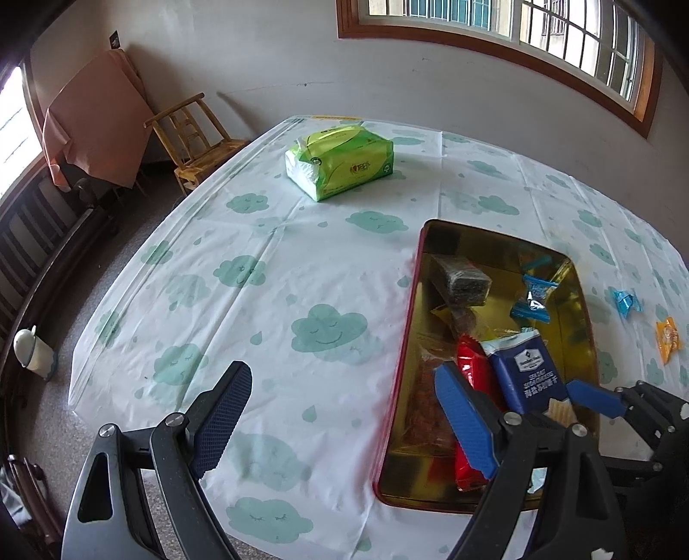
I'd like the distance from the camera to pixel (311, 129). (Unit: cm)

49.3 cm

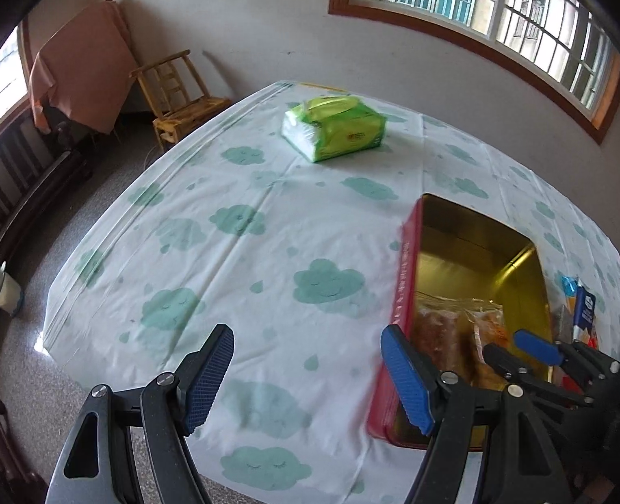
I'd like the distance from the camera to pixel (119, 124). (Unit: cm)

146.0 cm

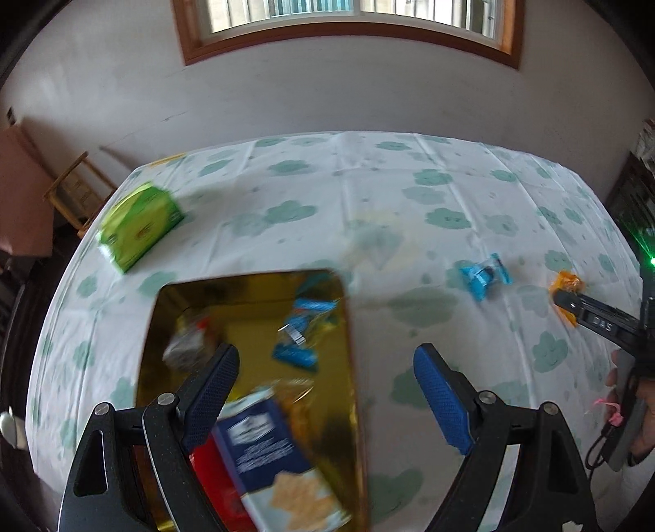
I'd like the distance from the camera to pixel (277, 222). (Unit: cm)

30.9 cm

